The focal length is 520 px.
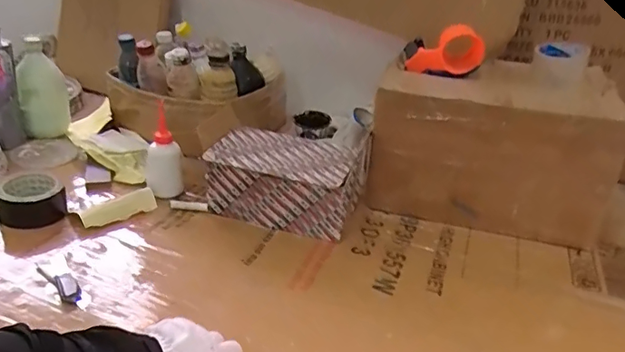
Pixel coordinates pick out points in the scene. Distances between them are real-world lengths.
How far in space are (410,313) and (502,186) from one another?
256 mm

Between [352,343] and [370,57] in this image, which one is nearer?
[352,343]

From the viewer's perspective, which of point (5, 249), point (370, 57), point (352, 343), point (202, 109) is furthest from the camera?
point (370, 57)

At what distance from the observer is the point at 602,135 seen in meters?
0.71

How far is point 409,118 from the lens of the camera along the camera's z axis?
2.548ft

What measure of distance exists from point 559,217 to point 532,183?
6.9 centimetres

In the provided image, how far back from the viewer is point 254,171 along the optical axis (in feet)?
2.45

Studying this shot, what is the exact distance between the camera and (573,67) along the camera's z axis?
2.772 ft

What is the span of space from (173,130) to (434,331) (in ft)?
1.75

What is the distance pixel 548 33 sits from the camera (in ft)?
3.04

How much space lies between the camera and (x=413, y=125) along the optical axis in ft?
2.58

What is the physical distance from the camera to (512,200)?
796mm

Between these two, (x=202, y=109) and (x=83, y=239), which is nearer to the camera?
(x=83, y=239)

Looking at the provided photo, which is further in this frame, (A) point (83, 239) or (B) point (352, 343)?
(A) point (83, 239)

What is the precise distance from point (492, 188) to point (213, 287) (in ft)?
1.45

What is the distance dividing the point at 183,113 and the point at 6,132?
0.28 meters

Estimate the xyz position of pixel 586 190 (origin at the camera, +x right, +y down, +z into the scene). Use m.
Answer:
(0.398, 0.020, 0.753)

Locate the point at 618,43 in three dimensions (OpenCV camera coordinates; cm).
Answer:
(53.0, -23.1, 89.4)

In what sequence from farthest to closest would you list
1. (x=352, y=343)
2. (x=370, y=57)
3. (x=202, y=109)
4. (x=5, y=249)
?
(x=370, y=57)
(x=202, y=109)
(x=5, y=249)
(x=352, y=343)

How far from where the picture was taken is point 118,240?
2.396 feet

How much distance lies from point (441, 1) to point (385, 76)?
493 millimetres

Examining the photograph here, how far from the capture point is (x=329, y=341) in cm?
61.8

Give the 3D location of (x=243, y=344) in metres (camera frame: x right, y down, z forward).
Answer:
(-0.080, 0.195, 0.601)
